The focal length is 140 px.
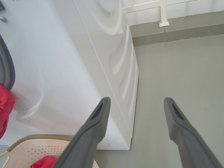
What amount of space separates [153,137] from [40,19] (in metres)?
0.439

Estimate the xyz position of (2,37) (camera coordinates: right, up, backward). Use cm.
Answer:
(-17.4, 7.4, -23.5)

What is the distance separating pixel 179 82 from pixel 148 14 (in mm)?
630

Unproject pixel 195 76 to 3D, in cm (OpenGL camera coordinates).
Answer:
(38.5, 3.3, -57.4)

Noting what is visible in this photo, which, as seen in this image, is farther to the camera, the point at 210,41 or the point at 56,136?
the point at 210,41

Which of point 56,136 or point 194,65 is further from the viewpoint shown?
point 194,65

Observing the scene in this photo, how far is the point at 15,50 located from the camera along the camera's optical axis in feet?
0.808

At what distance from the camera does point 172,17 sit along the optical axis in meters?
0.984

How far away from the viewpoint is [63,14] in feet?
0.584

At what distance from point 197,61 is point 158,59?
208 mm

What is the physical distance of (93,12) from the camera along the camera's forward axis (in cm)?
25.2

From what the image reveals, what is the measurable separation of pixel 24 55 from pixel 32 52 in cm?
3.4

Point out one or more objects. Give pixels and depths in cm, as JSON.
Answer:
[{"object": "white railing", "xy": [163, 5], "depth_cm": 80.6}]

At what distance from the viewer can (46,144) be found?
17.60 inches

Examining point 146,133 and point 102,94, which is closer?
point 102,94

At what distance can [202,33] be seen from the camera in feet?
2.565

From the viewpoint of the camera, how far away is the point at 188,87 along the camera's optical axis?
0.545 meters

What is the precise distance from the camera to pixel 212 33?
0.761 meters
